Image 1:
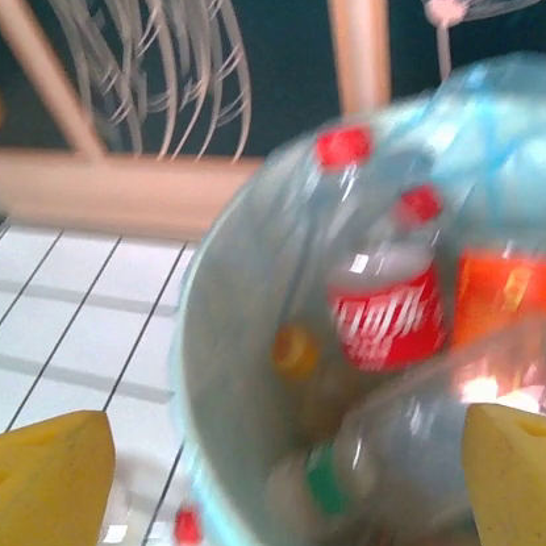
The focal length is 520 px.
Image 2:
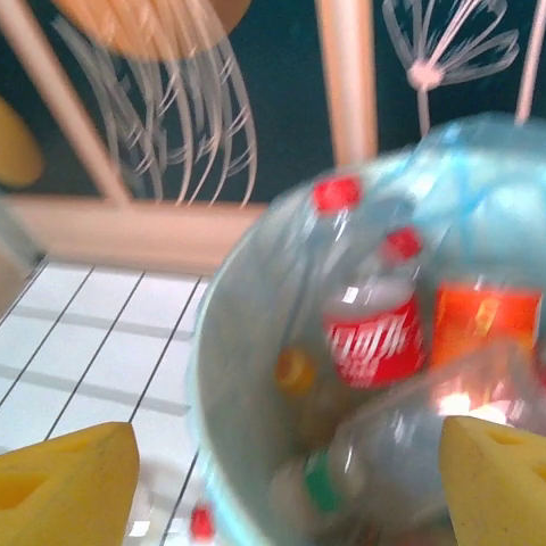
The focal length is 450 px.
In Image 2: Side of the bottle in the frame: right.
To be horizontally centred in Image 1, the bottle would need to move left.
